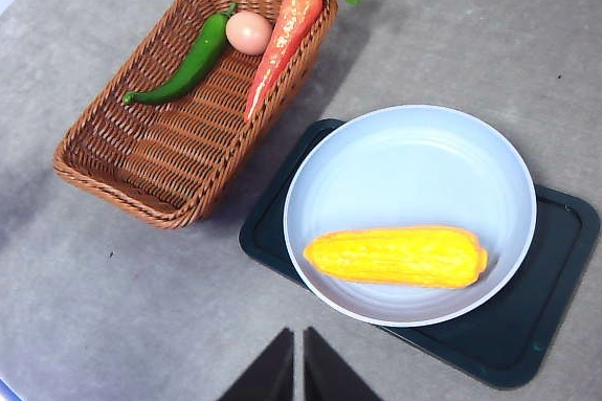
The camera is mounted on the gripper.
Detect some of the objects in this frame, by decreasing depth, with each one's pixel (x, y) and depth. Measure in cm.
green chili pepper: [205, 50], 52.7 cm
brown egg: [249, 32], 50.8 cm
light blue plate: [417, 163], 42.4 cm
black tray: [503, 342], 34.4 cm
yellow corn cob: [425, 255], 34.3 cm

